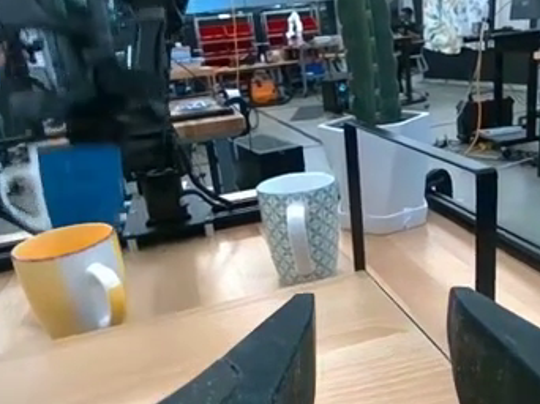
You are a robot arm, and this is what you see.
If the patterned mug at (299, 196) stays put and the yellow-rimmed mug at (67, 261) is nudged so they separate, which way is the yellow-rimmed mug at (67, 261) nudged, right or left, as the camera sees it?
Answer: left
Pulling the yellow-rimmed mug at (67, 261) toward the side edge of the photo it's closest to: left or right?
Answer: left
